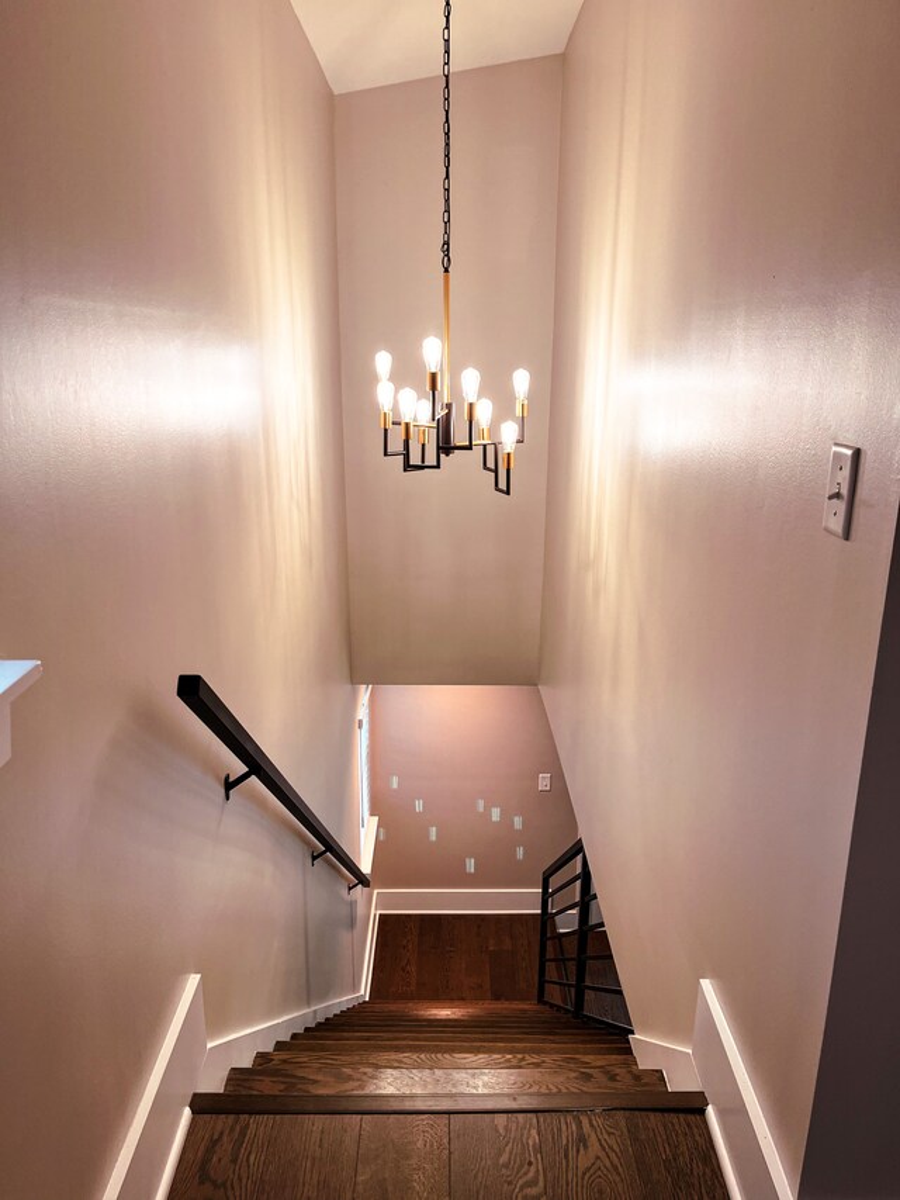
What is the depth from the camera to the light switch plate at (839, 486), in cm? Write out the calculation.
Edges: (847, 445), (836, 537)
Real size parallel to the image plane ~ 13.2 cm
Apparent size = sqrt((847 - 836)**2 + (537 - 445)**2) = 93 px
Focal length ~ 950 px
Depth = focal length * real size / apparent size = 950 * 13.2 / 93 = 134.8 cm
